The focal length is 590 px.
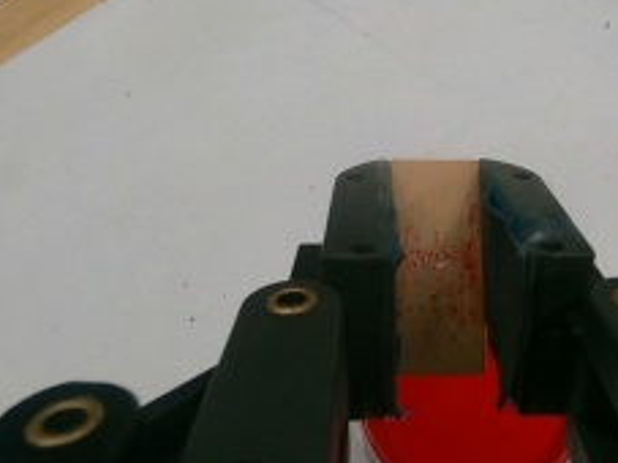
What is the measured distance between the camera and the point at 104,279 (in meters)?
0.270

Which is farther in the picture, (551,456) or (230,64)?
(230,64)

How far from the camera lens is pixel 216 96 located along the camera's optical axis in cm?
31.2

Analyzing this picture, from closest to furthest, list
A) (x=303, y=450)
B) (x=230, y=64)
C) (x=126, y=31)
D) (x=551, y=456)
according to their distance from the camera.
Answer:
(x=303, y=450) → (x=551, y=456) → (x=230, y=64) → (x=126, y=31)

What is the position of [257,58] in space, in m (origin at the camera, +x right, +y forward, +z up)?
(-0.025, 0.320, 0.090)

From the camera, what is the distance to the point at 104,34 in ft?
1.187

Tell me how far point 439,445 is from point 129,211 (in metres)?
0.178

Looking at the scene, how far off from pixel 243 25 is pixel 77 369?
7.76 inches

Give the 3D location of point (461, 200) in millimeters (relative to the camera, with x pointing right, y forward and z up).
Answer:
(28, 104, 6)

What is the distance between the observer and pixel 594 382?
0.245 feet

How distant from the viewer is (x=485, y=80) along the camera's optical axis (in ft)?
0.899

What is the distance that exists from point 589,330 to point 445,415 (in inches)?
4.82

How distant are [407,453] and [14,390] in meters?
0.161

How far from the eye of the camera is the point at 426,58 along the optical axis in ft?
0.955

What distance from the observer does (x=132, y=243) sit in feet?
0.905

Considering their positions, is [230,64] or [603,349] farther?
[230,64]

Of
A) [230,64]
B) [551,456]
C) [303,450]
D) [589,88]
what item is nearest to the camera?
[303,450]

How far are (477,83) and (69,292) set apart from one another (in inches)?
8.09

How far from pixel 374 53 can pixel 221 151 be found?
0.091 meters

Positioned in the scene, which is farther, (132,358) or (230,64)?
(230,64)

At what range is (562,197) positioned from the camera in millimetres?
232

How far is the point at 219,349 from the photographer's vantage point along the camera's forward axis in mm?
237

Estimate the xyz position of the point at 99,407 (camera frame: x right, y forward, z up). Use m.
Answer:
(-0.022, 0.066, -0.019)
